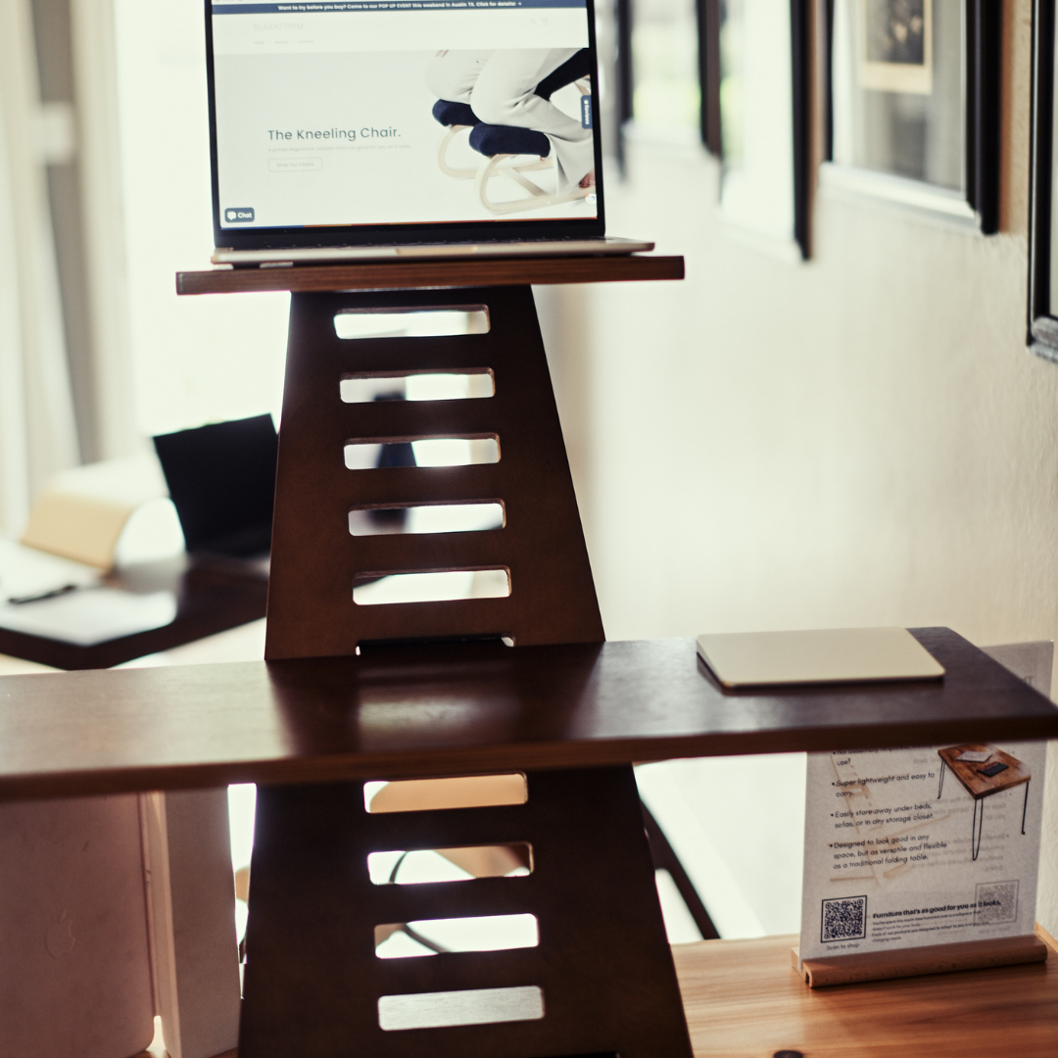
1. What's the range from the camera to the slotted wooden panel @ (506, 480)?
A: 150 centimeters
B: 366 centimeters
C: 572 centimeters
D: 234 centimeters
A
2. Using depth, how far is the slotted wooden panel @ (506, 480) from the printed info card @ (921, 845)?
A: 95 centimeters
B: 22 centimeters
C: 46 centimeters
D: 195 centimeters
C
3. Measure the wooden shelf top @ (435, 275) to the spot at pixel (12, 721), straight line.
A: 43 centimeters
B: 87 centimeters
C: 358 centimeters
D: 177 centimeters
A
